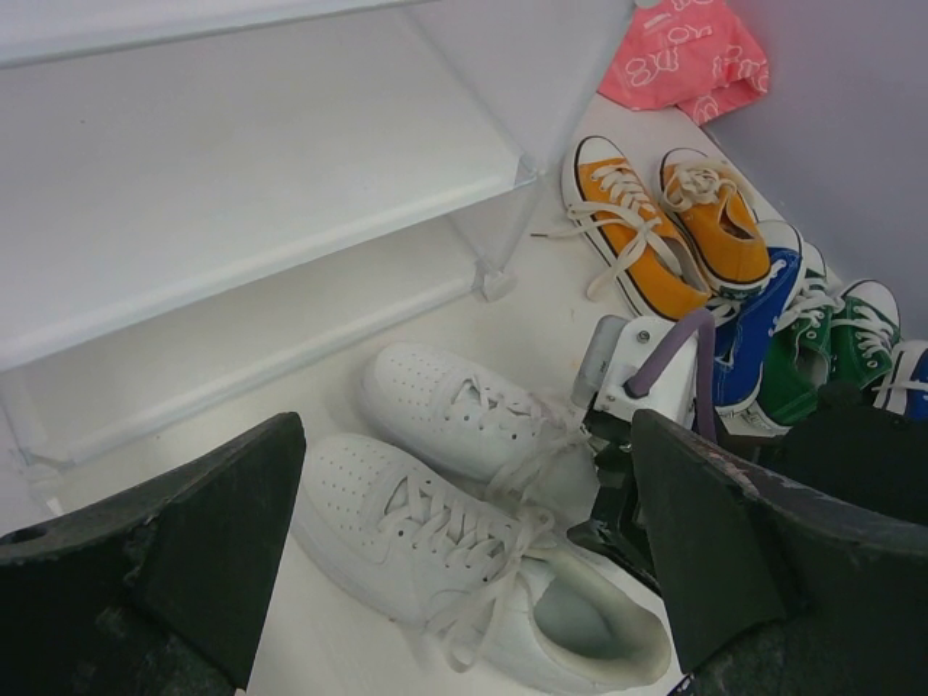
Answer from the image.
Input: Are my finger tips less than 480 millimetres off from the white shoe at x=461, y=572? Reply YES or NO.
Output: YES
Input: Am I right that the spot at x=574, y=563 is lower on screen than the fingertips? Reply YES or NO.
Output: YES
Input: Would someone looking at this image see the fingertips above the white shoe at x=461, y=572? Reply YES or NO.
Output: YES
